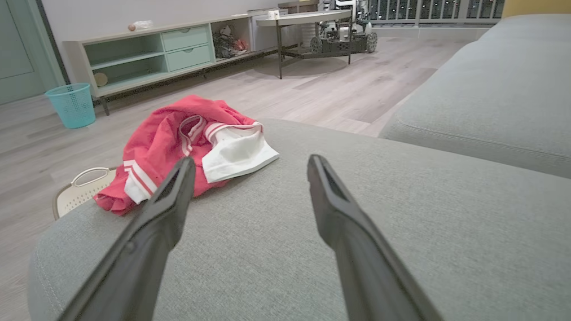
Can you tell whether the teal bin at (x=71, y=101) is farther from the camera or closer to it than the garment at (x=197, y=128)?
farther
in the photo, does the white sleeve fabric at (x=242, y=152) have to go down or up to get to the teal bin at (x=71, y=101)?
up
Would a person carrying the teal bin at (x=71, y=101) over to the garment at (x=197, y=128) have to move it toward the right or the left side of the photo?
right
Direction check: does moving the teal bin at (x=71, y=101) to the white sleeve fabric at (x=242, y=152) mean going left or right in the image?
right
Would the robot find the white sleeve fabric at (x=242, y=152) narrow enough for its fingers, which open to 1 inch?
nope
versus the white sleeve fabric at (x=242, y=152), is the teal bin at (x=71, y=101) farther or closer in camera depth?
farther
